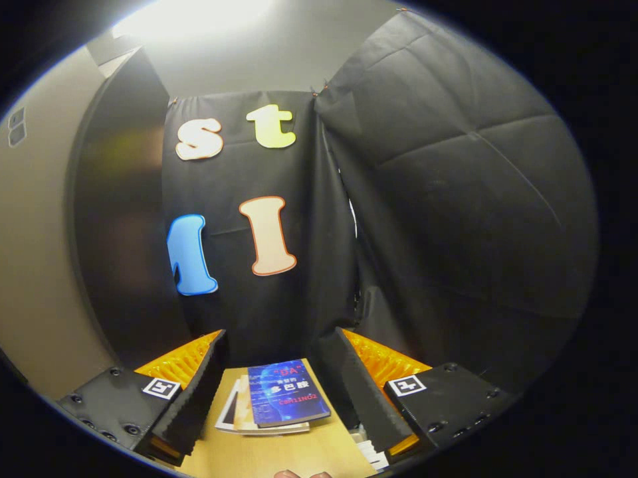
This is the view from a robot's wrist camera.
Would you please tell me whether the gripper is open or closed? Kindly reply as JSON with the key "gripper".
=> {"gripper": "open"}
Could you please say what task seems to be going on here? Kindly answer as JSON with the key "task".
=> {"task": "possibly approaching a small stack of books or booklets to pick one up"}
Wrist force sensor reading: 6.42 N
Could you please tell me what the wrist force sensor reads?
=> The wrist force sensor reads 6.42 N.
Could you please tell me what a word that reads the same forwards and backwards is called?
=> It is called a palindrome.
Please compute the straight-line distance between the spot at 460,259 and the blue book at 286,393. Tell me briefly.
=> About 53.8 centimetres.
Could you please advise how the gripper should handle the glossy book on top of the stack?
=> Grip it gently by its edges and keep it level so that the cover and pages don't bend.
